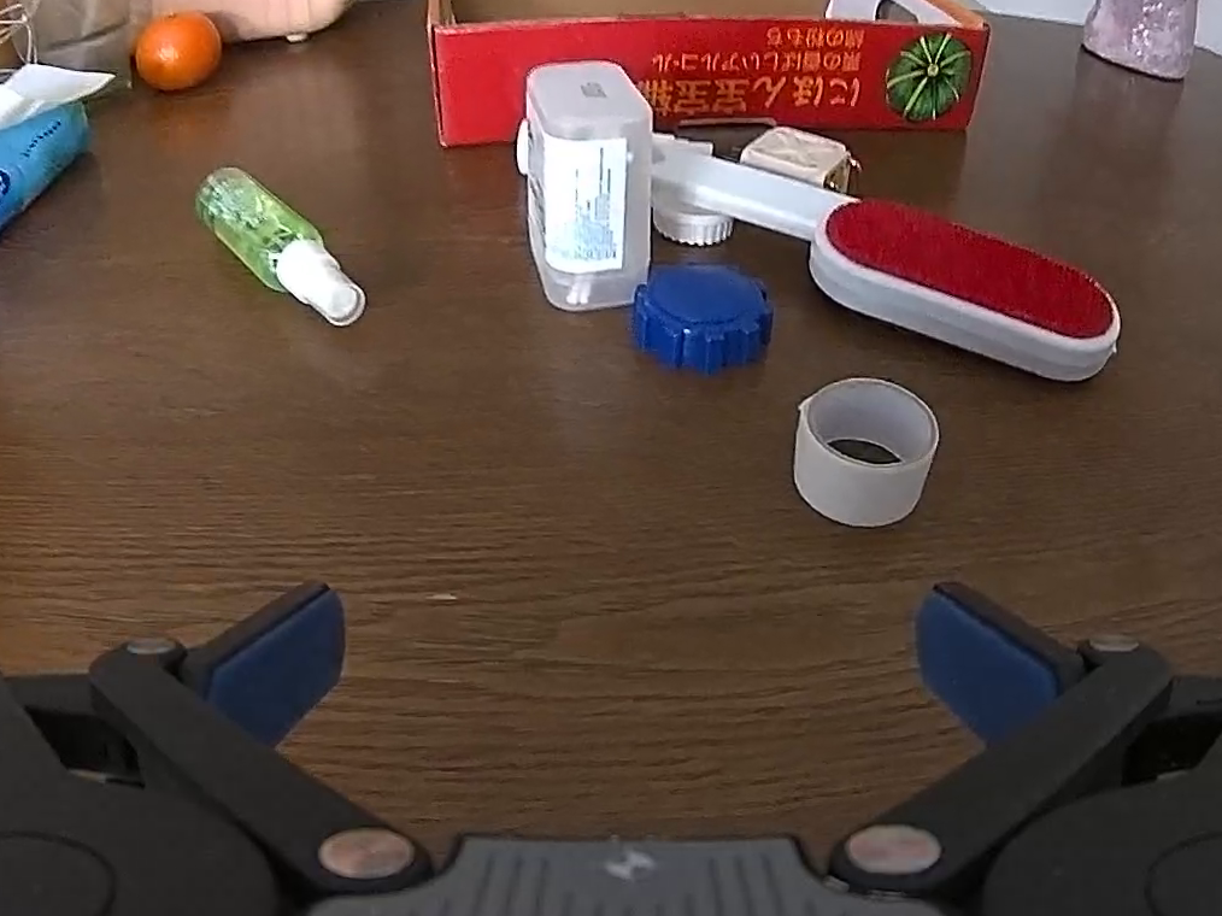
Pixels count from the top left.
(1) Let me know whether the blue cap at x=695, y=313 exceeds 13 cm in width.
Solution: nope
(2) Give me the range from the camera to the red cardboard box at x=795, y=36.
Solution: about 47.5 cm
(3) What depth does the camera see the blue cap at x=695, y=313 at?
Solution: about 33.6 cm
